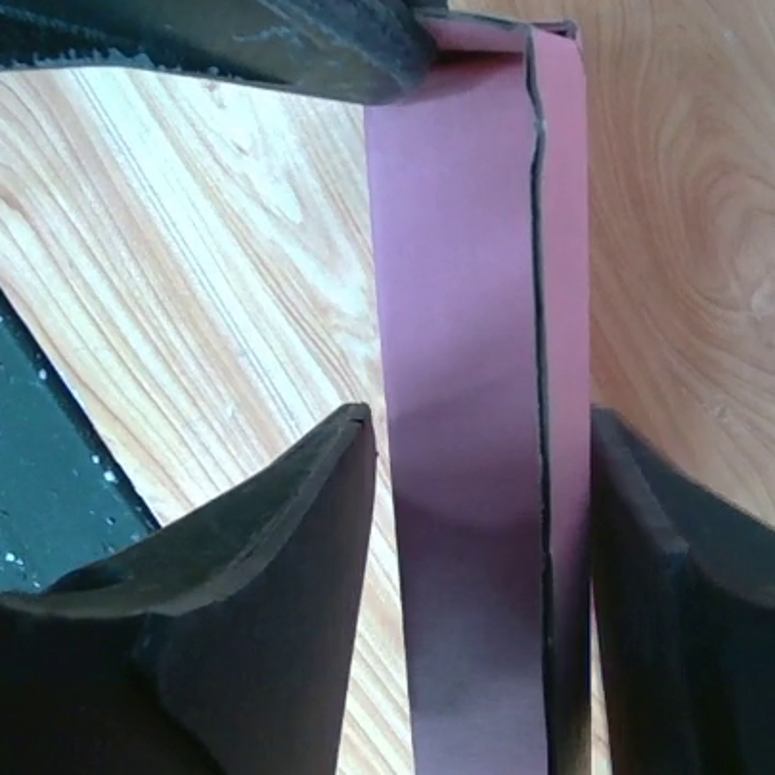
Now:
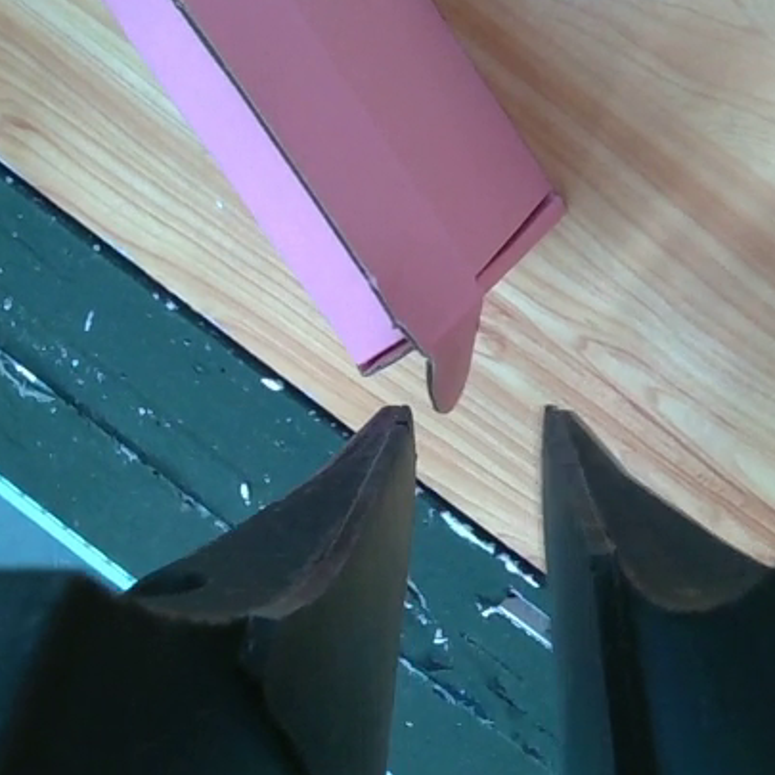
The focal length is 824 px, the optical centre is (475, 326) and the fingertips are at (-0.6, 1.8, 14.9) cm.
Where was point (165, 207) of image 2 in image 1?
[155, 376]
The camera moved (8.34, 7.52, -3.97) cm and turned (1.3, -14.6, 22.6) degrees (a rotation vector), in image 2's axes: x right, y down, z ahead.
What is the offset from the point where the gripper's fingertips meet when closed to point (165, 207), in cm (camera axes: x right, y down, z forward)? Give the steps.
Same point in image 1: (155, 376)
Lens distortion: small
Without the rotation = (155, 376) rotated by (-1.3, 14.6, -22.6) degrees = (418, 464)
Parallax in y = 464 - 207 = 257 px
Pixels from centre = 464 - 326 = 138 px
Depth = (focal length · move down - pixels from centre · move ahead) / parallax = (824 · 7.52 - 138 · (-3.97)) / 257 = (6196.48 - (-547.86)) / 257 = 6744.34 / 257 = 26.2 cm
Right of the camera = (x - centre x) · depth / focal length = (165 - 475) · 26.2 / 824 = -9.9 cm
Down from the camera = (y - centre y) · depth / focal length = (207 - 326) · 26.2 / 824 = -3.8 cm
Offset = (right, down, depth) - fingertips = (-9.9, -3.8, 26.2) - (-0.6, 1.8, 14.9) = (-9.3, -5.6, 11.3) cm
Would closing now pinch that exact spot? no
